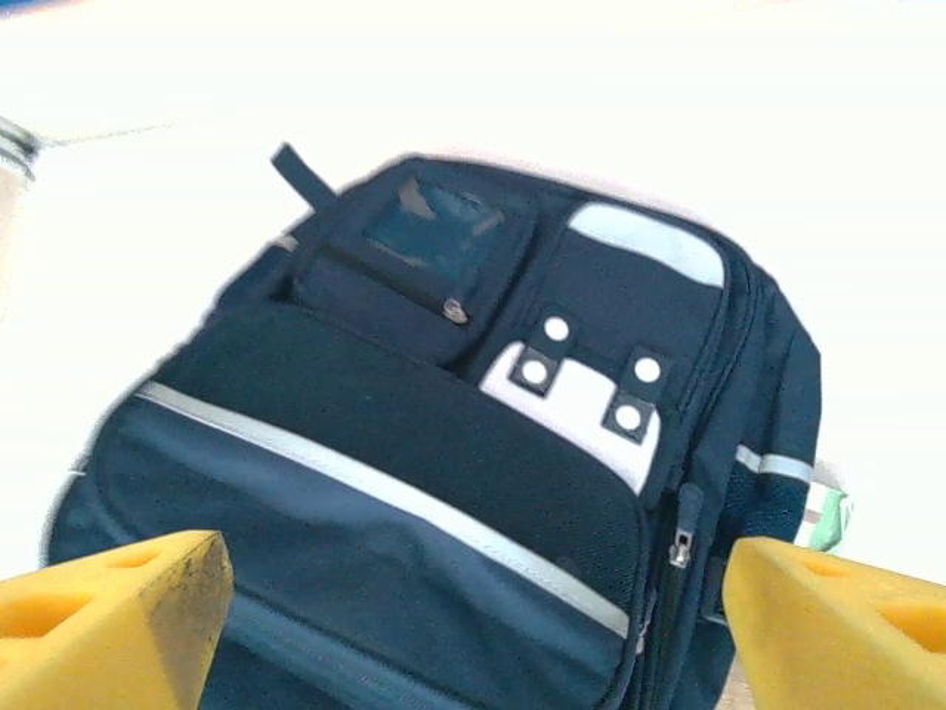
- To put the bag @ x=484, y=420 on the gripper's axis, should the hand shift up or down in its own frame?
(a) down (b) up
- (a)
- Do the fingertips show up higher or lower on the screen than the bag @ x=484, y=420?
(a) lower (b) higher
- (a)
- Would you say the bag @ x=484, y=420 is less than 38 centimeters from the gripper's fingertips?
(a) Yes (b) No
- (a)
